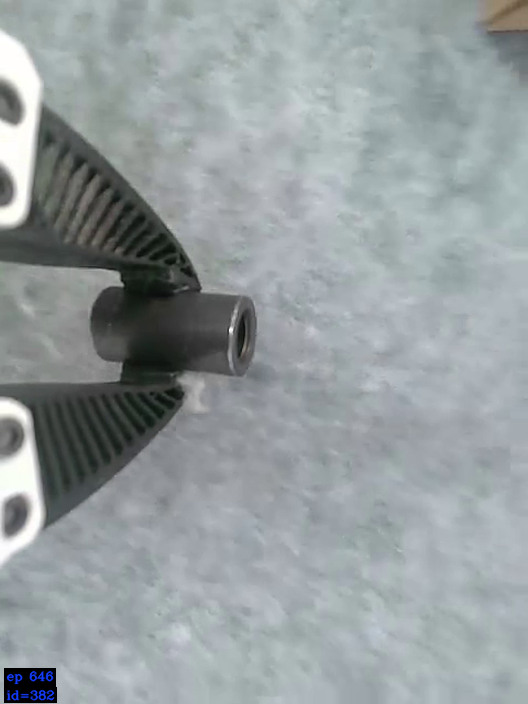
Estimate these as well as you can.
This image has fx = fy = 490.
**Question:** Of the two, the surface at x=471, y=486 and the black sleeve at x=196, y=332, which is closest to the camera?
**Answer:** Between the surface at x=471, y=486 and the black sleeve at x=196, y=332, the one closer to the camera is the black sleeve at x=196, y=332.

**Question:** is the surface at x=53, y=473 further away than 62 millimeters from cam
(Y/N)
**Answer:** Y

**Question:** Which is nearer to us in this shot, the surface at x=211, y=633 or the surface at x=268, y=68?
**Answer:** Checking the surface at x=211, y=633 against the surface at x=268, y=68, the one with less depth is the surface at x=268, y=68.

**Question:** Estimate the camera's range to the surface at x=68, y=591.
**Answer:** Judging by eye, the surface at x=68, y=591 is 171 millimeters from the camera.

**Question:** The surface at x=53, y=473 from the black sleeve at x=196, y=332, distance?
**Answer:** In the real scene, the surface at x=53, y=473 and the black sleeve at x=196, y=332 are separated by 46 millimeters, point to point.

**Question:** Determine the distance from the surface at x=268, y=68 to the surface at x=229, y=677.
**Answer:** The surface at x=229, y=677 lies at a distance from the surface at x=268, y=68 of about 213 millimeters.

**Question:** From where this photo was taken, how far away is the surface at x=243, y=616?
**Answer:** The range from the camera to the surface at x=243, y=616 is 185 millimeters.

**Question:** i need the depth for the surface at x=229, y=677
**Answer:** Looking through the camera, the surface at x=229, y=677 is about 189 millimeters away.

